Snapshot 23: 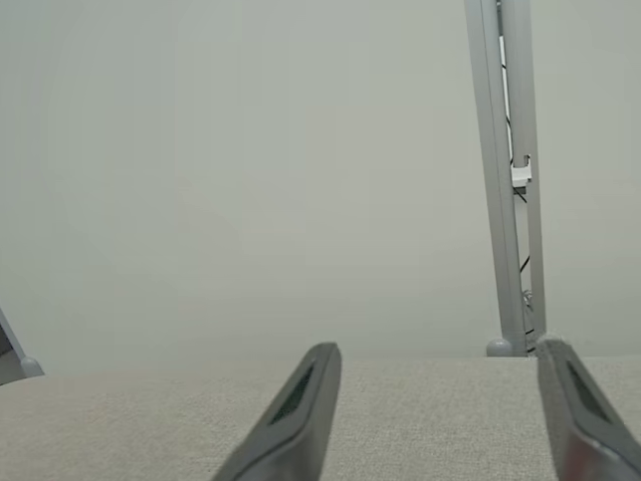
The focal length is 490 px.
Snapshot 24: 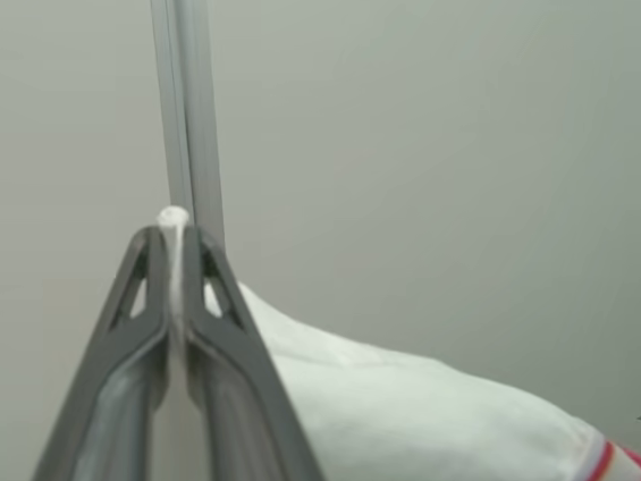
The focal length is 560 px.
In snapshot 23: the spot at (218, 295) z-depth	35.1 in
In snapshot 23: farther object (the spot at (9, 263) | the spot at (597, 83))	The spot at (9, 263)
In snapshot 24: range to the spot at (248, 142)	22.2 in
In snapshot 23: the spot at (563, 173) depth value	24.0 in
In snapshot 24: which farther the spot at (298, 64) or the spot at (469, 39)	The spot at (469, 39)
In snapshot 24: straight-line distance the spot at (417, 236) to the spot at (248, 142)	10.2 in
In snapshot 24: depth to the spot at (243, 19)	21.2 in
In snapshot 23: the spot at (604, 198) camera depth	23.4 in
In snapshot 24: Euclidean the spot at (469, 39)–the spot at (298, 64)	9.6 in
